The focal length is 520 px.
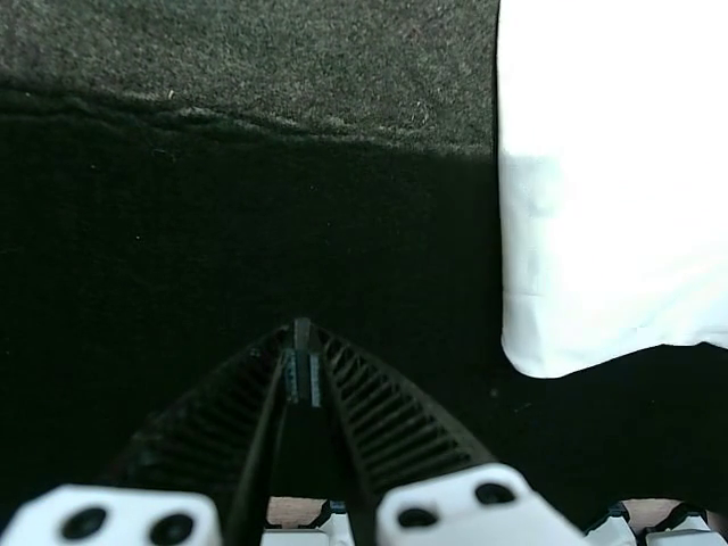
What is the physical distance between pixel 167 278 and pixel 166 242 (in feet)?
0.053

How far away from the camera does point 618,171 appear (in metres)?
0.204

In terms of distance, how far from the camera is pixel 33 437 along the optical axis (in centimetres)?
25.7

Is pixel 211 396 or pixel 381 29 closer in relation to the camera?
pixel 211 396

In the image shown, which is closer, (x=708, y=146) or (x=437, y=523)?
(x=437, y=523)

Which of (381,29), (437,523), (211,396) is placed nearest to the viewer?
(437,523)

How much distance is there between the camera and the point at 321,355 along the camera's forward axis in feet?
0.394

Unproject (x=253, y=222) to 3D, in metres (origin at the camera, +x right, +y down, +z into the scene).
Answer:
(-0.041, -0.018, 0.213)

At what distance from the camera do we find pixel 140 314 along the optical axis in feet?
0.752

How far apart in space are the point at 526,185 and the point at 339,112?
0.080 meters

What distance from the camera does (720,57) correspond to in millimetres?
186

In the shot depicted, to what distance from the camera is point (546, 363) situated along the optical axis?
24.1cm

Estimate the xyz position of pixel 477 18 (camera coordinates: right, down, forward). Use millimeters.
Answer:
(44, -87, 184)

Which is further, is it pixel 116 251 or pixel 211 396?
pixel 116 251

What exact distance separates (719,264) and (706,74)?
0.266ft

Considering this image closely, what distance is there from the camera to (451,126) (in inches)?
7.87

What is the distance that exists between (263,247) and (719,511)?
0.299 m

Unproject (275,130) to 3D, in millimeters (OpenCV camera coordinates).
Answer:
(-29, -52, 198)

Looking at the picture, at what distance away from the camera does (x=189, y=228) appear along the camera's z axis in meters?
0.213

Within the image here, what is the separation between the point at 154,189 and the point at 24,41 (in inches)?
2.60

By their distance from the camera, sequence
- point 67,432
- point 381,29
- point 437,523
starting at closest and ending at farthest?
point 437,523 < point 381,29 < point 67,432

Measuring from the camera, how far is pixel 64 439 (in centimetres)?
25.8

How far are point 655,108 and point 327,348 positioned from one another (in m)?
0.160
